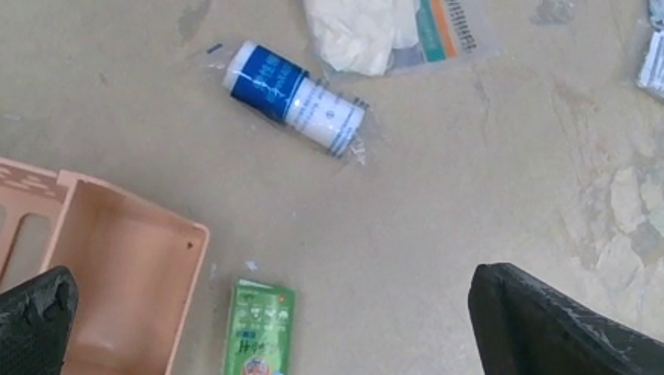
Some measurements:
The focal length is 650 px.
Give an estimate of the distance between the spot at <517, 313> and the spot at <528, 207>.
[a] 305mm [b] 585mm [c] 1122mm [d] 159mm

a

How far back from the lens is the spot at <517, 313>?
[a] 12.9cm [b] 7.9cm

a

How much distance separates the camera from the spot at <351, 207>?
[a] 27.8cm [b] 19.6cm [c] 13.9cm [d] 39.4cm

d

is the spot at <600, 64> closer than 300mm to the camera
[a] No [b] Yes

a

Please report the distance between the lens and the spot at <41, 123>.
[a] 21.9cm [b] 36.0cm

b

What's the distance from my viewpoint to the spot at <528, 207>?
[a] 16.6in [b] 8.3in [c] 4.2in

a

